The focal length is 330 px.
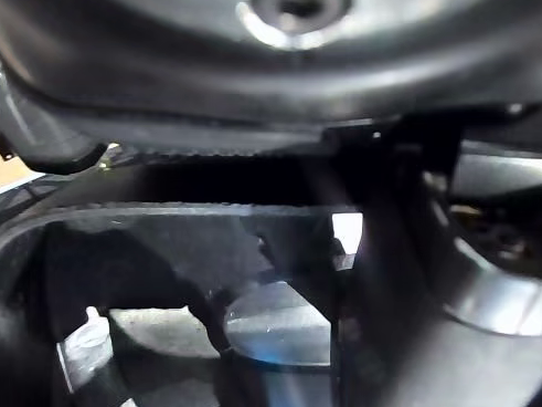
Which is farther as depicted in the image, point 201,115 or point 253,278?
point 253,278

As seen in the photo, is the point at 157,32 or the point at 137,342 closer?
the point at 157,32

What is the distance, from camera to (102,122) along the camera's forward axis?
0.060 meters

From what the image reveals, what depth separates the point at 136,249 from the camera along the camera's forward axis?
5.80 inches

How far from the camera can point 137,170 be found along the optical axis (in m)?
0.116

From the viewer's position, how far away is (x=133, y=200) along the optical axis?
0.102 metres

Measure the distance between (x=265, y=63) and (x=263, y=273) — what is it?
0.387 feet

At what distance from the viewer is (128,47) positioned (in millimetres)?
48

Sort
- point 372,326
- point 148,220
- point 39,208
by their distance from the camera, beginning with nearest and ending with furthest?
1. point 372,326
2. point 39,208
3. point 148,220

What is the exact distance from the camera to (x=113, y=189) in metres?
0.108

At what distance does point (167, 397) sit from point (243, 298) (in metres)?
0.071

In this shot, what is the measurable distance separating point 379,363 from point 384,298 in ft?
0.052

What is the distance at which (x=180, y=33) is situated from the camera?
0.045 meters

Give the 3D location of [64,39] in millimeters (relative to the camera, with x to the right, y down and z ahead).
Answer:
(-28, -22, 49)

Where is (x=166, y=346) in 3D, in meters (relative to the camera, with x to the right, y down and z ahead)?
(-0.054, 0.074, 0.167)

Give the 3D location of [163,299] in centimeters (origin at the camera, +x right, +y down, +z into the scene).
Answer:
(-5.2, 4.7, 15.9)

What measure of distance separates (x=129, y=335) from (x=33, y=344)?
3.8 cm

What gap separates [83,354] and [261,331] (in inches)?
3.41

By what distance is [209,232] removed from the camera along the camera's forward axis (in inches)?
5.74

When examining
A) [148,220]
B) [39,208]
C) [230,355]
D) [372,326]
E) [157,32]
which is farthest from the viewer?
[230,355]

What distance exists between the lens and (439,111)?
1.99 inches

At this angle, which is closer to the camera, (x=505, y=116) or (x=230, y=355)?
(x=505, y=116)

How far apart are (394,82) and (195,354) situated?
168 millimetres
